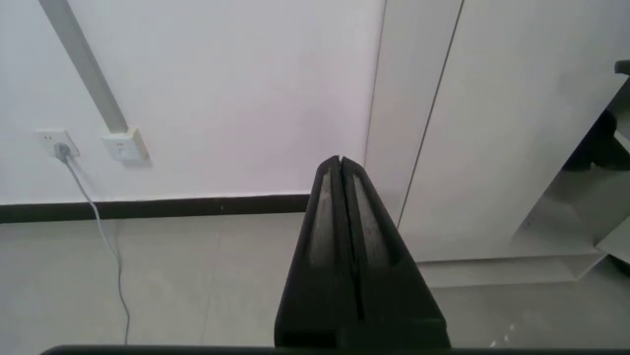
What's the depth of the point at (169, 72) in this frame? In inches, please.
21.7 in
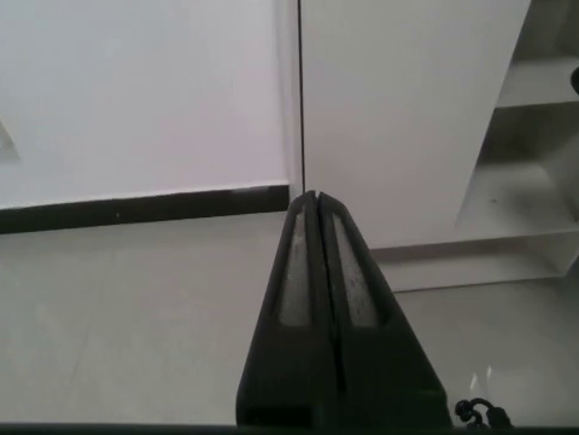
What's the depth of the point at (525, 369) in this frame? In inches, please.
22.2 in
